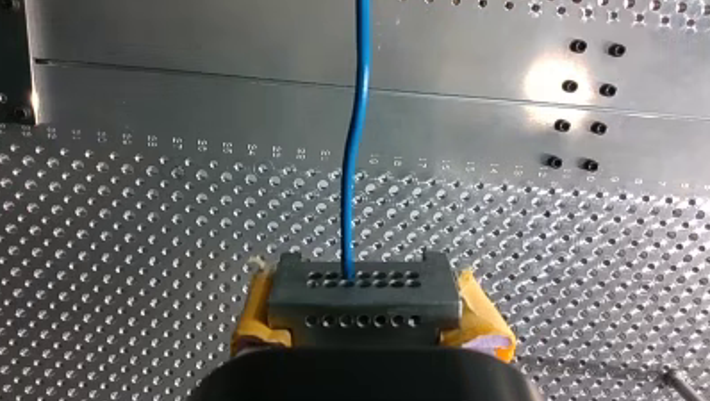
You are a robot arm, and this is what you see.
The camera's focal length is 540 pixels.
A string stretched from point (484,106) to point (627,286) would measure 8.2 inches.
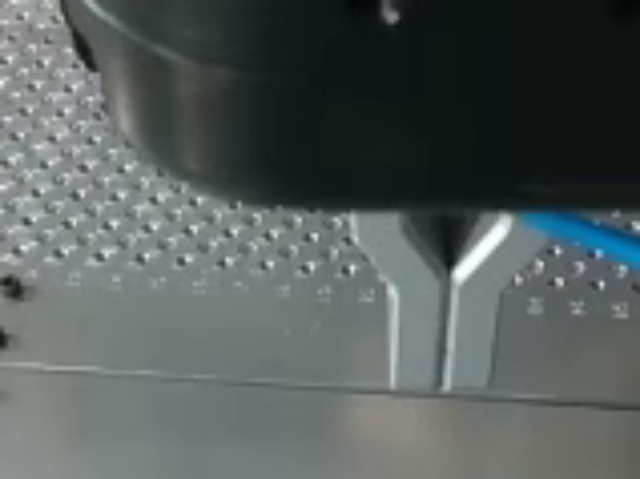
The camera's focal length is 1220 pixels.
A string stretched from point (66,187) to point (62,110) would measure 2.3 inches.
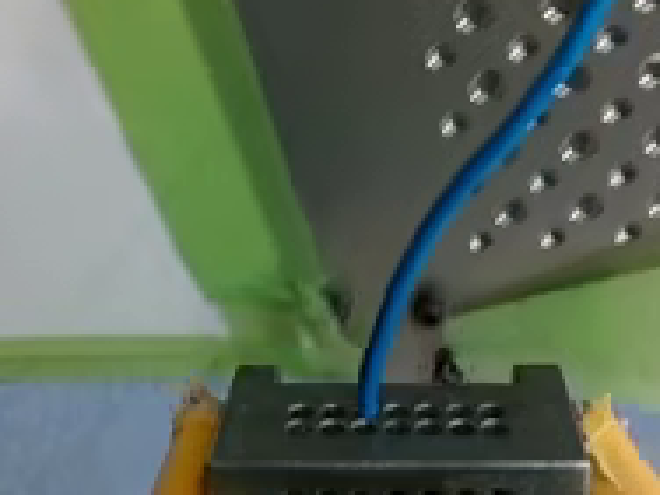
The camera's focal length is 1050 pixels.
A string stretched from point (605,279) to point (15,201) would measure 7.1 inches.
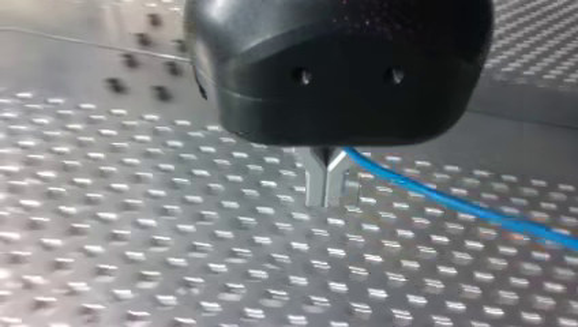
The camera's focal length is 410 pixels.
A string stretched from point (201,100) to point (149,188) would measure 3.3 inches.
